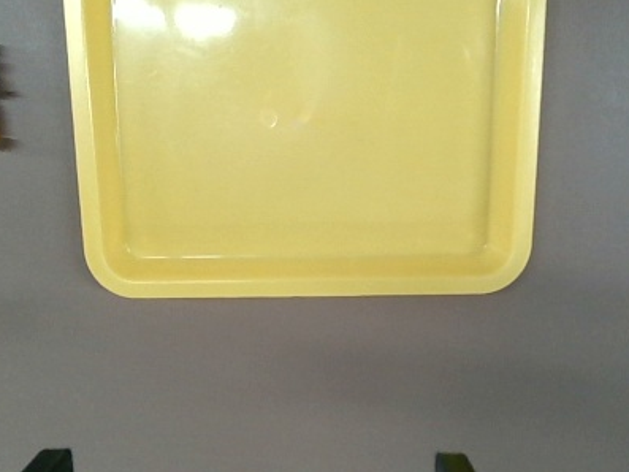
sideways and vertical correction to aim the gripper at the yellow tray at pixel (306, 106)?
The move is 18 mm right and 127 mm up.

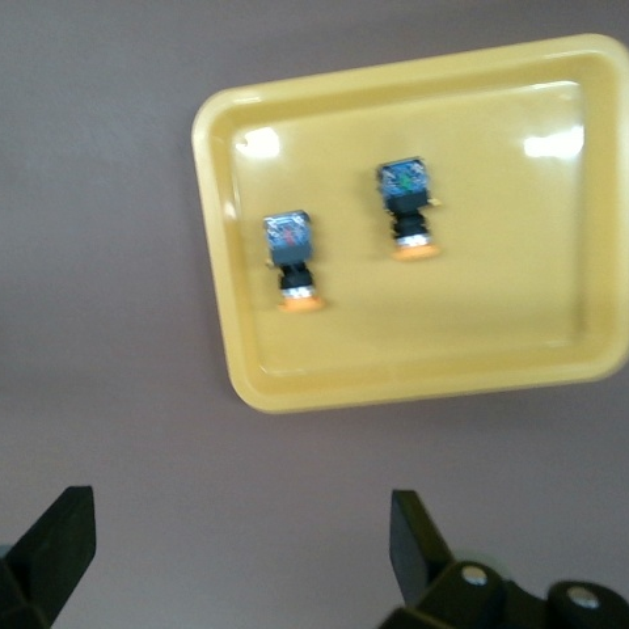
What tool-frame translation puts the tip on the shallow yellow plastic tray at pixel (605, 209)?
Go 274 mm right, 117 mm up and 252 mm forward.

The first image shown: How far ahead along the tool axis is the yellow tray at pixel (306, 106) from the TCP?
About 316 mm along the axis.

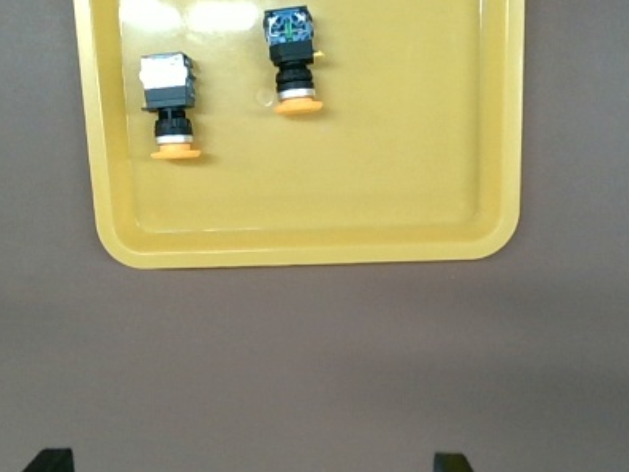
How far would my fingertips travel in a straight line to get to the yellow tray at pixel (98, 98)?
It's 384 mm.

